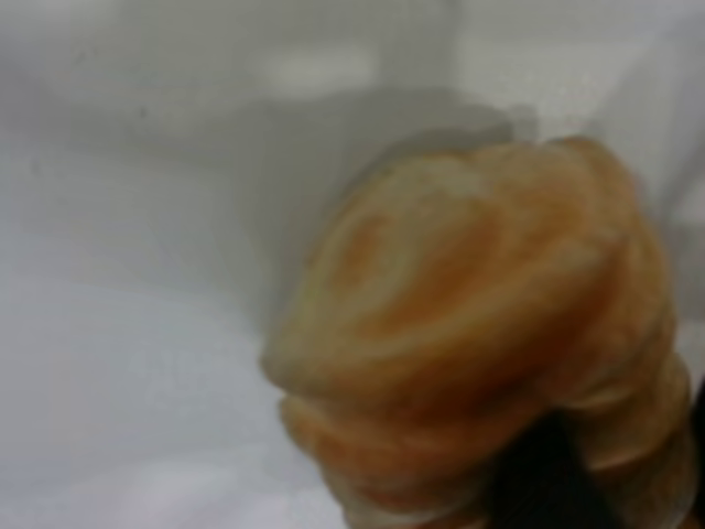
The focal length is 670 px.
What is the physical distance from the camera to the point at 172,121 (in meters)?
0.085

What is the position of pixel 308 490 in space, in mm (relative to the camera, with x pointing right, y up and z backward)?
(-8, -36, -113)

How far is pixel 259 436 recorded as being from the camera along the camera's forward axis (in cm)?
10.4

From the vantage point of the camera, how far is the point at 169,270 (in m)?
0.090

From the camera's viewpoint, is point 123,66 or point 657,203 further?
point 657,203

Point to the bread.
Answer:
[474,332]

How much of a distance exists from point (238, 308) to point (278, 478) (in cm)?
3.2

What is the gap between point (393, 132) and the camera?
0.094 m

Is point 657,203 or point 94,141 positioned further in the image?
point 657,203

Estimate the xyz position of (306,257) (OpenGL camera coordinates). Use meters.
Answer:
(-0.008, 0.002, -0.098)

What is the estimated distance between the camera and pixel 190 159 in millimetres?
87

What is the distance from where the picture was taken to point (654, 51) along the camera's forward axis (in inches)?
3.94

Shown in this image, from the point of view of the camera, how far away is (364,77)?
0.090 m

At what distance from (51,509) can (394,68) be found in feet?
0.261

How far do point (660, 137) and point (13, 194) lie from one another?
0.302 ft

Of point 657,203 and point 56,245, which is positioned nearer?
point 56,245

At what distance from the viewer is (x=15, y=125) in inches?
3.10
